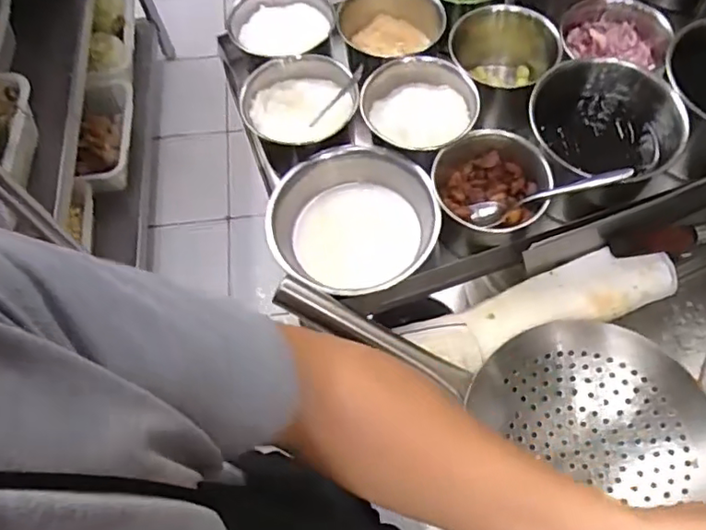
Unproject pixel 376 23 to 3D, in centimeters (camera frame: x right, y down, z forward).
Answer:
(3.1, -29.3, 74.4)

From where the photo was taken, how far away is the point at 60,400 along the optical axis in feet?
0.710

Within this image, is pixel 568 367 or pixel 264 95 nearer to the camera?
pixel 568 367

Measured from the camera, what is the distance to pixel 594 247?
616 mm

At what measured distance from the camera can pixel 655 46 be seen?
0.662m

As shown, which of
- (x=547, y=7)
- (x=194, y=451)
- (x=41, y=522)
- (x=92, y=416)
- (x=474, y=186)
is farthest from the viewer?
(x=547, y=7)

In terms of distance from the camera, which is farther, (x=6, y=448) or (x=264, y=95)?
(x=264, y=95)

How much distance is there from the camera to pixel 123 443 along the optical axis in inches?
8.95

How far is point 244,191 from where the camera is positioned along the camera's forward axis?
1623mm

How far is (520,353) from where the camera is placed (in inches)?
23.47

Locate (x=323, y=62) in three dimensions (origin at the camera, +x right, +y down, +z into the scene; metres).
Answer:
(-0.030, -0.225, 0.683)

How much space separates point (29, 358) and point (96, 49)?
1476 millimetres

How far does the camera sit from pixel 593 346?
1.922ft

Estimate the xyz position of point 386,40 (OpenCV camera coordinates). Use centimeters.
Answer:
(4.4, -27.8, 75.6)

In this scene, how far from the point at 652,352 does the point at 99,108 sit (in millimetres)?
1376

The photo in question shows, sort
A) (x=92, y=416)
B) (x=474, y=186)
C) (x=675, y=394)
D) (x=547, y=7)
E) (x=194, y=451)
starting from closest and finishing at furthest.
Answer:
(x=92, y=416) < (x=194, y=451) < (x=675, y=394) < (x=474, y=186) < (x=547, y=7)

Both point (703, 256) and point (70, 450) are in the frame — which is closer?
point (70, 450)

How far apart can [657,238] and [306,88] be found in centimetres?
41.9

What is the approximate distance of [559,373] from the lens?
1.961ft

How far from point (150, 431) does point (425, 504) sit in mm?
193

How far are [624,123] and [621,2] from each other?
0.478 feet

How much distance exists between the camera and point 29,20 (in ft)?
3.876

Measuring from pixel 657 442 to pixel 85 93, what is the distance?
1.400 metres
